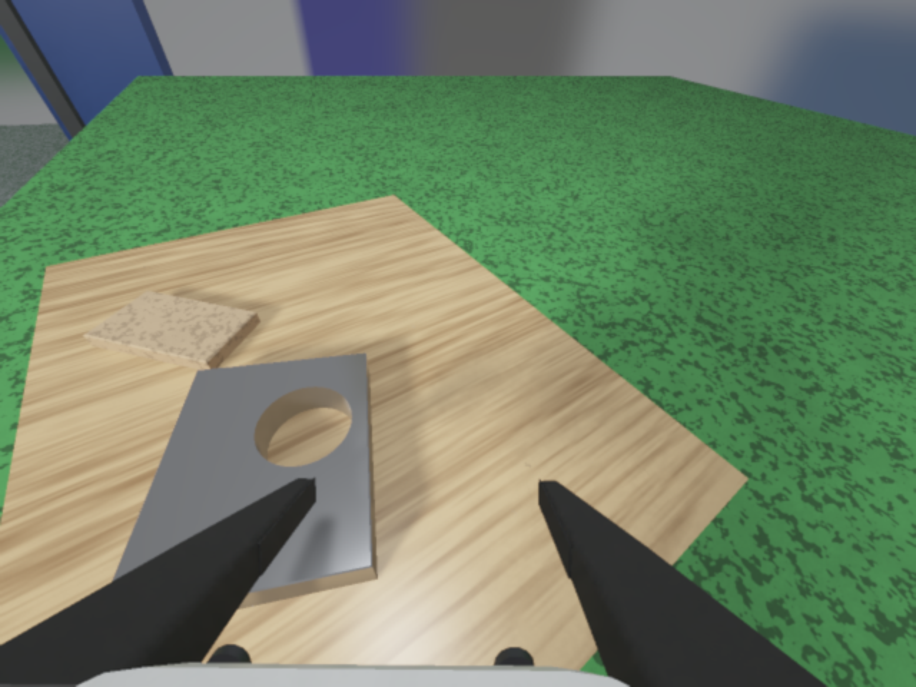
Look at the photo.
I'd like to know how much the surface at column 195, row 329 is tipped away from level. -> 0°
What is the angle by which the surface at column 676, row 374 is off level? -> 0°
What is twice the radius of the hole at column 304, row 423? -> 4 centimetres
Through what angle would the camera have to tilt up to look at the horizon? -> 45°
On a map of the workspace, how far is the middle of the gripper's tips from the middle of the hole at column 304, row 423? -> 6 centimetres
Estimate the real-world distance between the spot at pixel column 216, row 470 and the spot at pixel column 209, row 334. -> 9 centimetres
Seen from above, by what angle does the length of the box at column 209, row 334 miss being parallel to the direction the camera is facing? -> 81°
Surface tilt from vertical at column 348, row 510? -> 90°
